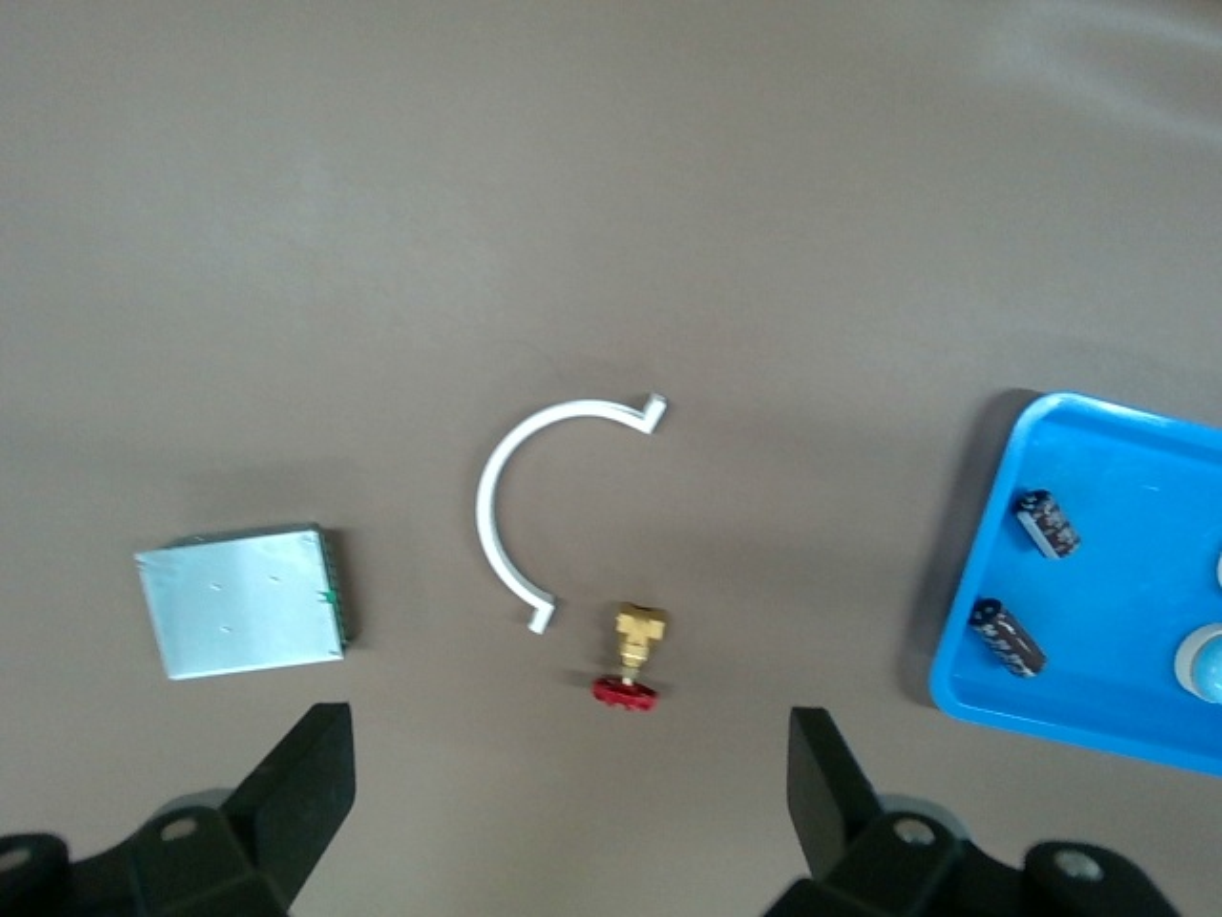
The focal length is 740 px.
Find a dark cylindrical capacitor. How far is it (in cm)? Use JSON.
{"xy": [995, 621], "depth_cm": 56.3}
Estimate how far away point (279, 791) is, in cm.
11.8
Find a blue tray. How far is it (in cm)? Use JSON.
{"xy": [1110, 610], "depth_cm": 59.4}
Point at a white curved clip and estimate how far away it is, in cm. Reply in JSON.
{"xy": [625, 415], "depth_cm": 53.0}
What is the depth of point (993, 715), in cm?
57.4
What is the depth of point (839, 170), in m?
0.530
